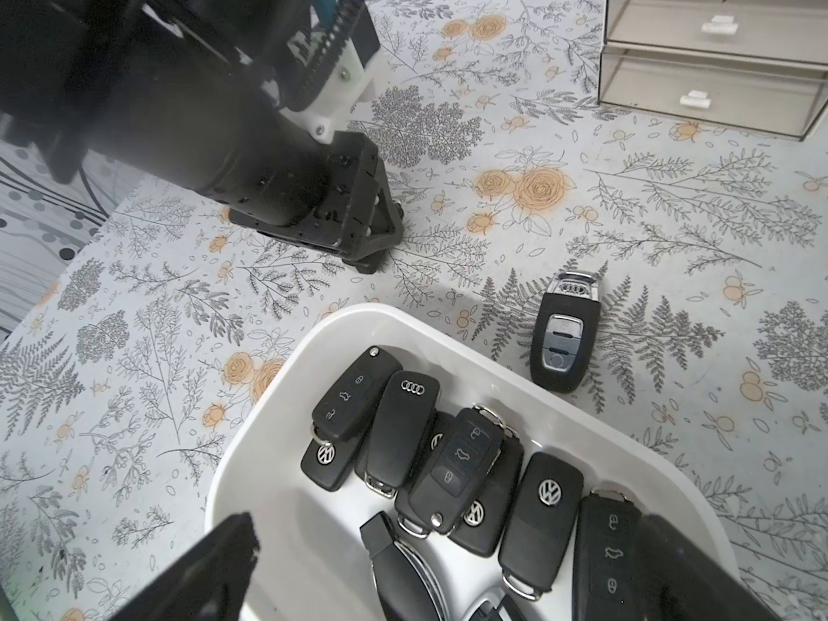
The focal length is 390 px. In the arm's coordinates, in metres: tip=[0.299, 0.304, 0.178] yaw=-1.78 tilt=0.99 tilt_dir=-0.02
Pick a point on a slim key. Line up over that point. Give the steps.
Slim key: pixel (477, 533)
Where the gripper would land: (514, 541)
Offset right in the image ≈ -0.020 m
Offset up in the image ≈ 0.004 m
Image right, in the arm's axes = (cos(yaw), sin(yaw)) = (cos(-1.78), sin(-1.78)) = (-0.208, -0.978)
Image up, in the arm's axes = (-sin(yaw), cos(yaw)) = (0.978, -0.208)
Move = offset right * image right + offset up * image up = -0.020 * (-0.208, -0.978) + 0.004 * (0.978, -0.208) = (0.008, 0.019) m
Goal = tip + move = (0.299, 0.304) + (0.008, 0.019) = (0.307, 0.323) m
Distance to move = sqrt(0.008^2 + 0.019^2) = 0.021 m
Already lined up (within 0.02 m)? 0.021 >= 0.02, so no
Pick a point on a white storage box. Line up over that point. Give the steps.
White storage box: pixel (314, 613)
Where the gripper would land: (514, 541)
Offset right in the image ≈ -0.107 m
Offset up in the image ≈ -0.033 m
Image right, in the arm's axes = (cos(yaw), sin(yaw)) = (cos(-1.78), sin(-1.78)) = (-0.208, -0.978)
Image up, in the arm's axes = (-sin(yaw), cos(yaw)) = (0.978, -0.208)
Move = offset right * image right + offset up * image up = -0.107 * (-0.208, -0.978) + (-0.033) * (0.978, -0.208) = (-0.010, 0.112) m
Goal = tip + move = (0.299, 0.304) + (-0.010, 0.112) = (0.289, 0.416) m
Distance to move = sqrt((-0.010)^2 + 0.112^2) = 0.112 m
Already lined up (within 0.02 m)? 0.112 >= 0.02, so no
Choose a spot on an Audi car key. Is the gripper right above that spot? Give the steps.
Audi car key: pixel (563, 340)
Where the gripper would land: (514, 541)
Offset right in the image ≈ 0.041 m
Offset up in the image ≈ 0.108 m
Image right, in the arm's axes = (cos(yaw), sin(yaw)) = (cos(-1.78), sin(-1.78)) = (-0.208, -0.978)
Image up, in the arm's axes = (-sin(yaw), cos(yaw)) = (0.978, -0.208)
Move = offset right * image right + offset up * image up = 0.041 * (-0.208, -0.978) + 0.108 * (0.978, -0.208) = (0.097, -0.063) m
Goal = tip + move = (0.299, 0.304) + (0.097, -0.063) = (0.396, 0.241) m
Distance to move = sqrt(0.097^2 + (-0.063)^2) = 0.116 m
Lined up (within 0.02 m)? 0.116 >= 0.02, so no
